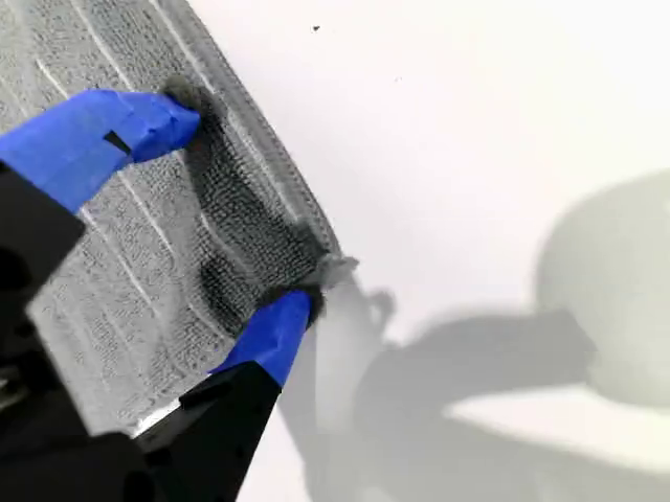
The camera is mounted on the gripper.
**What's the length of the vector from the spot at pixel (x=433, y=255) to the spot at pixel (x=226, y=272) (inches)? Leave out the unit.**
2.6

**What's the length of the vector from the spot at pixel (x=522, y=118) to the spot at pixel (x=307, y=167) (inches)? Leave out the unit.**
2.2

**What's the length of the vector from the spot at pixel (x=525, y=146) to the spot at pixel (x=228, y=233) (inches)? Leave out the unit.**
3.4

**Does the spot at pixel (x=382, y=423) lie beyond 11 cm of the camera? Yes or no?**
yes

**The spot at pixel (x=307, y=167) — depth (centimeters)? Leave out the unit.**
12.8

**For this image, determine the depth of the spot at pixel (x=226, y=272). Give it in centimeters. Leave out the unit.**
14.9

